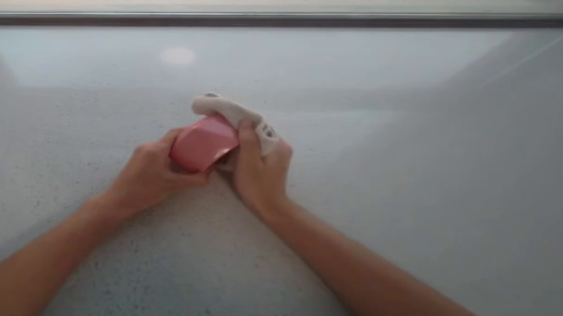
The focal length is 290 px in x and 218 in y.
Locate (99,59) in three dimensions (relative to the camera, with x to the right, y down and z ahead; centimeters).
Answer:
(-34.6, -25.3, 47.3)

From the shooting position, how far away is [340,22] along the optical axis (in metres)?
0.75

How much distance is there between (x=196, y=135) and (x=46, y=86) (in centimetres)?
34.7

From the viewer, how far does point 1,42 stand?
410 millimetres

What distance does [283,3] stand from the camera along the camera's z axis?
73.6 cm

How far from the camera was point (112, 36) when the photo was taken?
1.708 feet

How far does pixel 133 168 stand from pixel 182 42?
0.45 metres

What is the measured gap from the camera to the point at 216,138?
343 mm

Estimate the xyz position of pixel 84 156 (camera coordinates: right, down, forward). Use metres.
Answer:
(-0.267, 0.013, 0.362)

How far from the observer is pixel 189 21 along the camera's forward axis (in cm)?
62.3

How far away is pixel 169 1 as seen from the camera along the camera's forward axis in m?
0.62

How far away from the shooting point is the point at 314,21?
0.72 m

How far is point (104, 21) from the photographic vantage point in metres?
0.54

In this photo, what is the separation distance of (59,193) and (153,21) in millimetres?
583

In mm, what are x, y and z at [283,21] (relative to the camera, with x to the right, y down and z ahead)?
(29, -437, 700)
